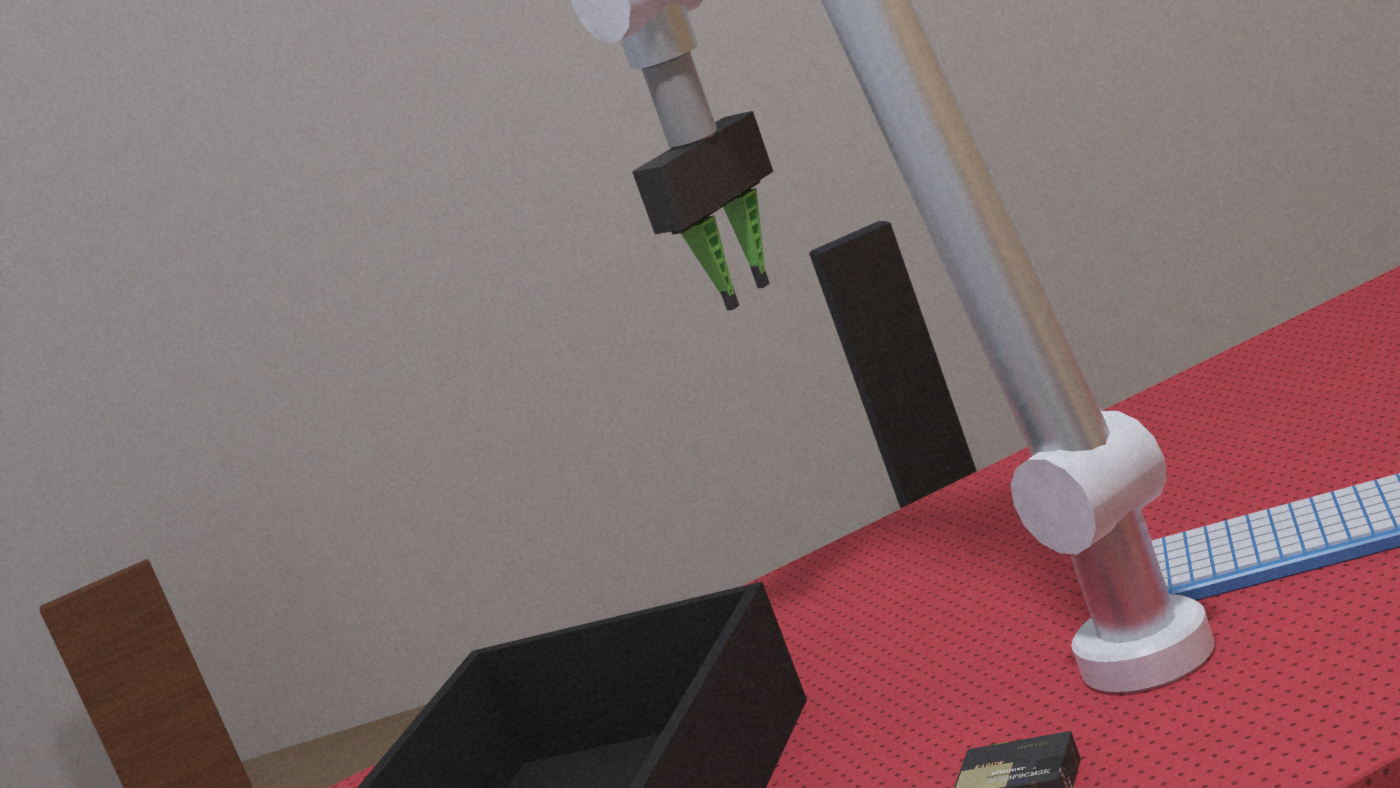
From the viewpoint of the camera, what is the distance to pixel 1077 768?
145.9 cm

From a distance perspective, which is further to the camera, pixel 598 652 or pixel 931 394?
pixel 931 394

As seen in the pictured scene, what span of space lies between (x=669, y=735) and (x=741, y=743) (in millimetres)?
132

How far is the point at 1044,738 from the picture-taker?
4.827 feet

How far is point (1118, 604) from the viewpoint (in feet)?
5.07

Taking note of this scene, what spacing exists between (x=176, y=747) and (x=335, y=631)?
0.49 metres

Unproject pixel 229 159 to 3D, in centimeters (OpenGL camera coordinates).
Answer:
(-94.1, 46.9, -392.1)

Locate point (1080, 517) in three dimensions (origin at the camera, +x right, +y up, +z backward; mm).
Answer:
(293, -95, -1509)

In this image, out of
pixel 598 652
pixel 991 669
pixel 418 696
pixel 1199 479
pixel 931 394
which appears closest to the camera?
pixel 991 669

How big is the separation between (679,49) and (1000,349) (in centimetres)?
40.3

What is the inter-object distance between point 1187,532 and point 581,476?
2.37m

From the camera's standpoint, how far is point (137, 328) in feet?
13.25

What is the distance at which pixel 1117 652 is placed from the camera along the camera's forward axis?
5.064ft

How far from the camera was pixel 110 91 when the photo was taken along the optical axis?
390.7 centimetres

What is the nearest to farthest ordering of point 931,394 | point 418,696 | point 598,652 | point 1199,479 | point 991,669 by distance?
1. point 991,669
2. point 598,652
3. point 1199,479
4. point 931,394
5. point 418,696

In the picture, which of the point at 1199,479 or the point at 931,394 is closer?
the point at 1199,479

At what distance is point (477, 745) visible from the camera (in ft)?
5.86

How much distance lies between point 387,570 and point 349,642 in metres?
0.19

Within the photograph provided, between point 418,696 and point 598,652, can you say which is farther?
point 418,696

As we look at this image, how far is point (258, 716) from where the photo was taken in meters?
4.26

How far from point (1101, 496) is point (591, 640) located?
20.48 inches

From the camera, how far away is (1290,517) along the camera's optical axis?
1719 mm

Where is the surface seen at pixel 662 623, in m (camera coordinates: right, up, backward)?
(-0.034, -0.207, -1.765)
